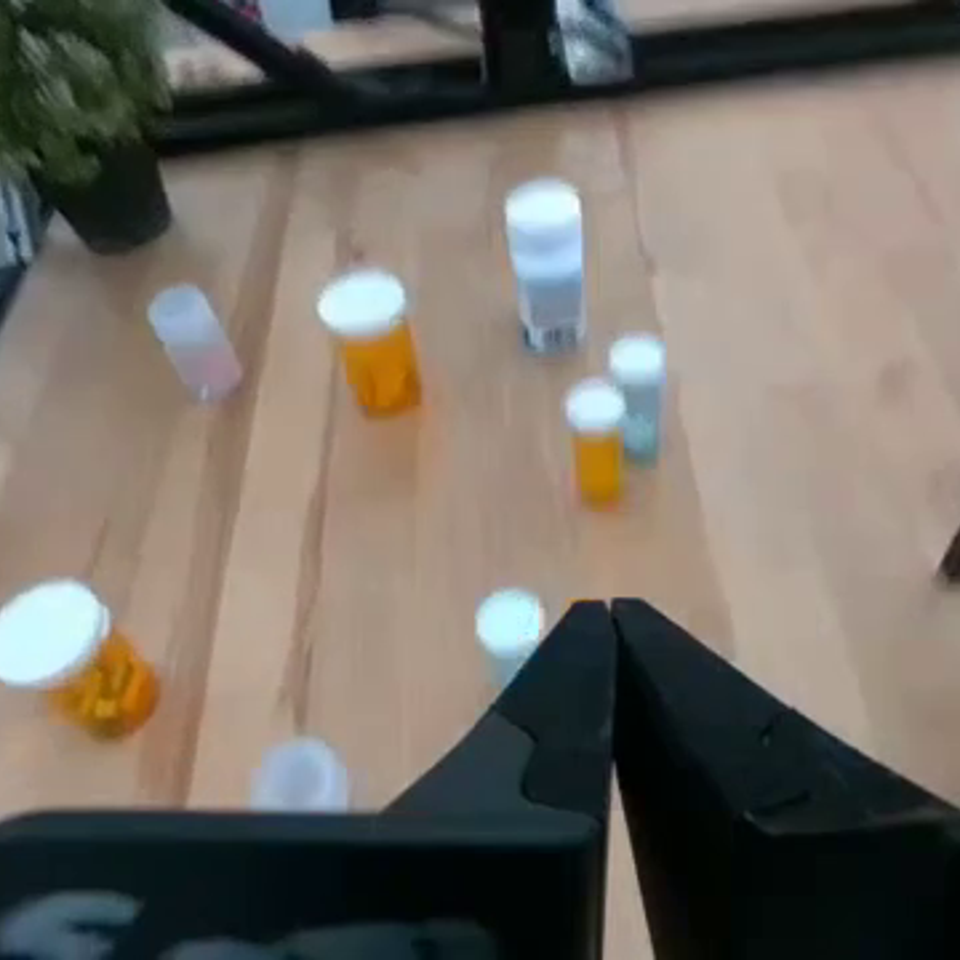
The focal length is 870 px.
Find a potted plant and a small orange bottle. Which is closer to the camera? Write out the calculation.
Potted plant: at (22, 84), depth ≈ 45.7 cm
Small orange bottle: at (57, 652), depth ≈ 32.8 cm
Compare the depths: 32.8 < 45.7
Closer to the camera: small orange bottle
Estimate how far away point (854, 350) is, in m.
0.47
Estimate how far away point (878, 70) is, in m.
0.64
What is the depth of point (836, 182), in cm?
56.2
